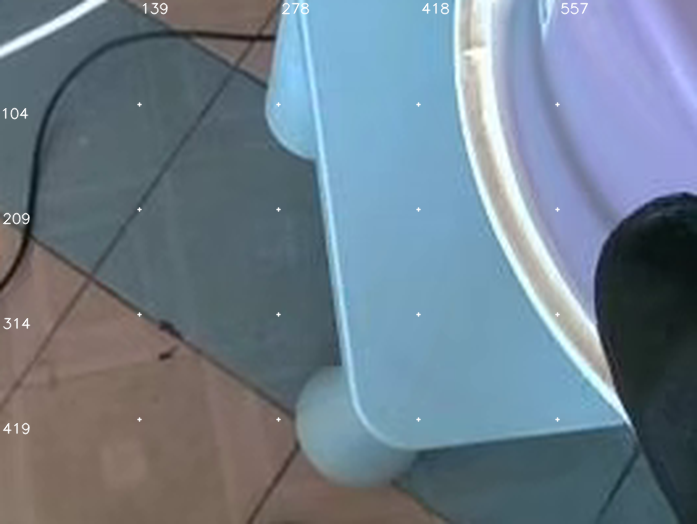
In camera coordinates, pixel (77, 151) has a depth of 81.0 cm.
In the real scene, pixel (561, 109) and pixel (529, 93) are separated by 1.5 cm, point to point.
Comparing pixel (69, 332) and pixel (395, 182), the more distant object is pixel (69, 332).
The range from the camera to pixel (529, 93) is 26.5 cm.
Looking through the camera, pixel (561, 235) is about 27.3 cm away.
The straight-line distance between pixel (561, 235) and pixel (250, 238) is 54.5 cm.
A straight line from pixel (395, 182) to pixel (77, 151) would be 39.4 cm long.
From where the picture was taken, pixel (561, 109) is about 25.2 cm away.
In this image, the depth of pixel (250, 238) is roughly 80.3 cm.
